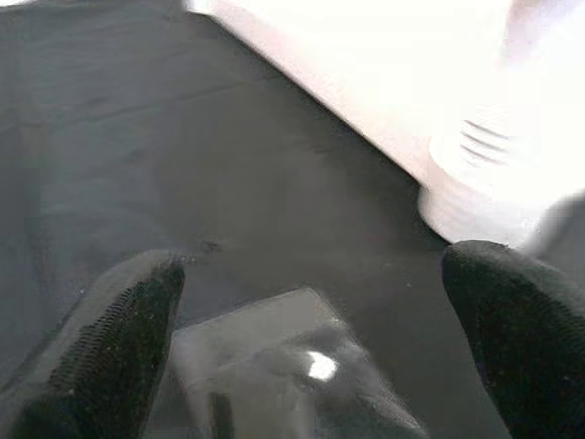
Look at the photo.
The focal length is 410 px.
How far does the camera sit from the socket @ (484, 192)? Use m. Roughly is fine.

about 0.18 m

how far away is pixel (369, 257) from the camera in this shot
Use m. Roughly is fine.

about 0.20 m

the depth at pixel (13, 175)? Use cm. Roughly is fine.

about 25 cm

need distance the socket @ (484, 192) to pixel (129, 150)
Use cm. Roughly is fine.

about 22 cm

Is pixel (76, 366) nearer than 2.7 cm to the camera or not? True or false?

false

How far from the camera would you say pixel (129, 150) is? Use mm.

about 272 mm

